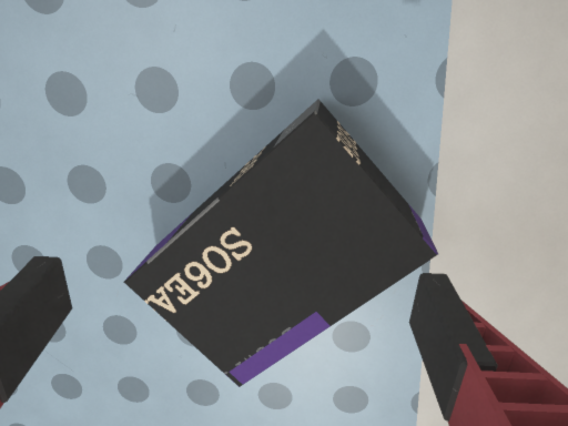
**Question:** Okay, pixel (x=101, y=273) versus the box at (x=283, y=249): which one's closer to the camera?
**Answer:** box at (x=283, y=249)

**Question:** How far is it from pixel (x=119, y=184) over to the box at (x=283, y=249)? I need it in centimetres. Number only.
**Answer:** 11

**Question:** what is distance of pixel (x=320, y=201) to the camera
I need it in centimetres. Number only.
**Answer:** 19

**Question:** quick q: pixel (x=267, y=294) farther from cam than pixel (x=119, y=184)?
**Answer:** No

